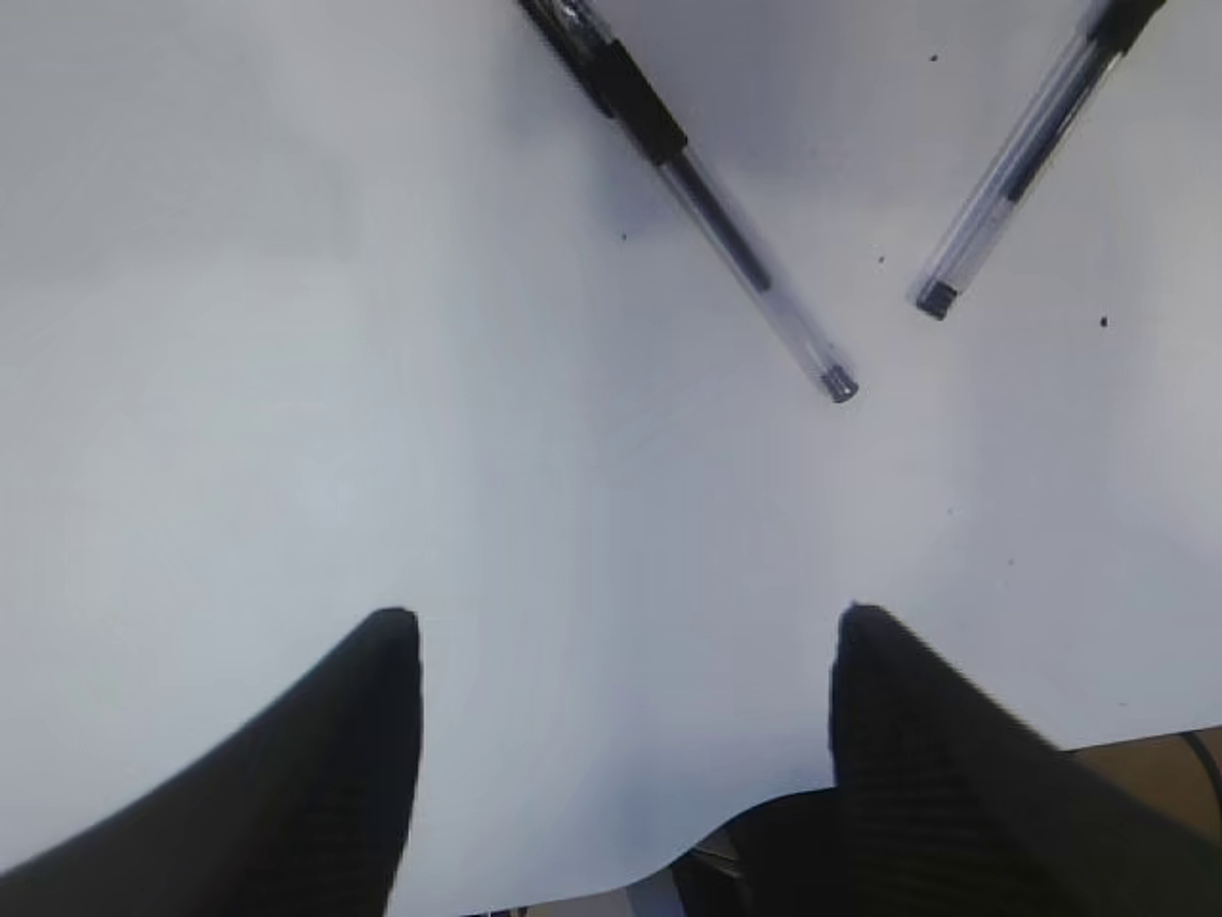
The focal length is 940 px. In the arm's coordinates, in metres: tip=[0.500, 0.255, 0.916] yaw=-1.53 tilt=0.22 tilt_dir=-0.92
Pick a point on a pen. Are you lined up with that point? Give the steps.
Pen: at (659, 138)
Spot straight below the gripper: (530, 421)
Offset right in the image ~ 0.033 m
Offset up in the image ~ 0.073 m
Image right, in the arm's axes = (cos(yaw), sin(yaw)) = (cos(-1.53), sin(-1.53)) = (0.041, -0.999)
Image up, in the arm's axes = (-sin(yaw), cos(yaw)) = (0.999, 0.041)
Move = offset right * image right + offset up * image up = 0.033 * (0.041, -0.999) + 0.073 * (0.999, 0.041) = (0.074, -0.030) m
New position = tip + move = (0.500, 0.255) + (0.074, -0.030) = (0.574, 0.225) m
Distance to move = sqrt(0.074**2 + (-0.030)**2) = 0.080 m
Lined up (within 0.02 m)? 0.080 >= 0.02, so no
